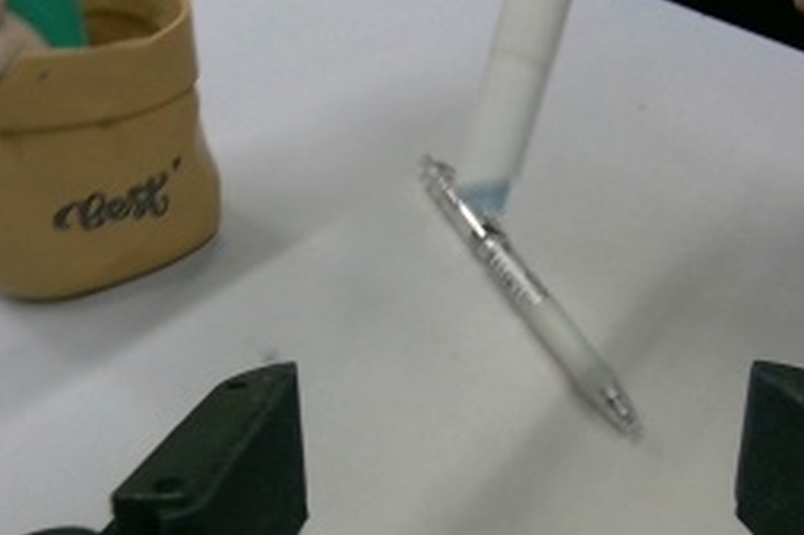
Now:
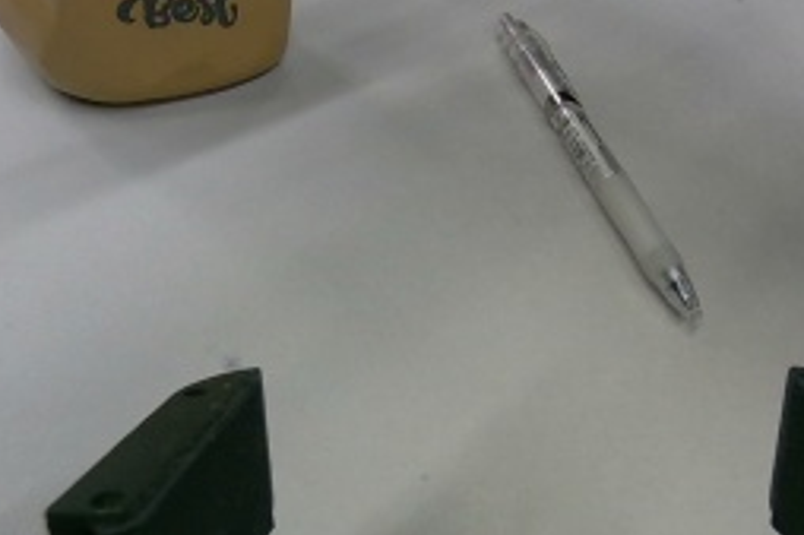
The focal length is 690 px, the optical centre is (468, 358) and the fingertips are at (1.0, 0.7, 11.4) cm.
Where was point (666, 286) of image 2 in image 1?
[604, 403]
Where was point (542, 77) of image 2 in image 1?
[465, 212]
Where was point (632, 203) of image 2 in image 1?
[564, 326]
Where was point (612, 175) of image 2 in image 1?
[541, 301]
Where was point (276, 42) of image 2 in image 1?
[209, 219]
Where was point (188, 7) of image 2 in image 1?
[121, 206]
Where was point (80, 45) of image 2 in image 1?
[21, 254]
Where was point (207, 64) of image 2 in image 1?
[144, 250]
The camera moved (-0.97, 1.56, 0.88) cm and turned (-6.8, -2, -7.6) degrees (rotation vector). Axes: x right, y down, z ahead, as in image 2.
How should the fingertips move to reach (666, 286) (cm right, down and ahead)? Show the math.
In image 1: (604, 403)
Lens distortion: small
Without the rotation = (604, 403) rotated by (6.8, 2, 7.6) degrees = (627, 341)
Parallax in y = 341 - 286 = 55 px
Pixels from centre = 341 - 358 = -17 px
Depth = (focal length * move down - pixels from centre * move ahead) / parallax = (690 * 1.56 - (-17) * 0.88) / 55 = (1076.4 - (-14.96)) / 55 = 1091.36 / 55 = 19.8 cm
Right of the camera = (x - centre x) * depth / focal length = (666 - 468) * 19.8 / 690 = 5.7 cm
Down from the camera = (y - centre y) * depth / focal length = (286 - 358) * 19.8 / 690 = -2.1 cm
Offset = (right, down, depth) - fingertips = (5.7, -2.1, 19.8) - (1.0, 0.7, 11.4) = (4.7, -2.8, 8.4) cm
Between the fingers? no
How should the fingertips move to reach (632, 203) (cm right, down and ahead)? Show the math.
In image 1: (564, 326)
Lens distortion: small
Without the rotation = (564, 326) rotated by (6.8, 2, 7.6) degrees = (599, 258)
Parallax in y = 258 - 203 = 55 px
Pixels from centre = 258 - 358 = -100 px
Depth = (focal length * move down - pixels from centre * move ahead) / parallax = (690 * 1.56 - (-100) * 0.88) / 55 = (1076.4 - (-88)) / 55 = 1164.4 / 55 = 21.2 cm
Right of the camera = (x - centre x) * depth / focal length = (632 - 468) * 21.2 / 690 = 5.0 cm
Down from the camera = (y - centre y) * depth / focal length = (203 - 358) * 21.2 / 690 = -4.8 cm
Offset = (right, down, depth) - fingertips = (5.0, -4.8, 21.2) - (1.0, 0.7, 11.4) = (4.0, -5.5, 9.8) cm
Between the fingers? no
